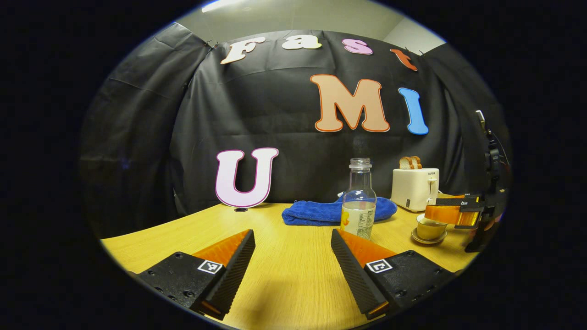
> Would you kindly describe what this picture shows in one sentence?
A gripper with two black and orange fingers reaches over a wooden table holding a clear bottle, a blue cloth, a toaster and a cup, with colourful letters on and in front of a black curtain.
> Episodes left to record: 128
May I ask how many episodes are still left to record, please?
128 episodes
> Next: the spot at (234, 67) or the spot at (361, 75), which is closer to the camera? Answer in a sentence.
The nearer one is the spot at (361, 75).
> What's the z-distance of the spot at (230, 206) from the camera? Answer in a sentence.
It's about 22.9 inches away.
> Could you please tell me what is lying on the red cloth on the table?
The cloth on the table is actually blue, not red.
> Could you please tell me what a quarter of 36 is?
It is 9
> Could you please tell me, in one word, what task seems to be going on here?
Manipulation
> Quick one: the spot at (287, 189) or the wooden table seen at (293, 274), which is farther out from the camera? Answer in a sentence.
The spot at (287, 189), it's more distant.
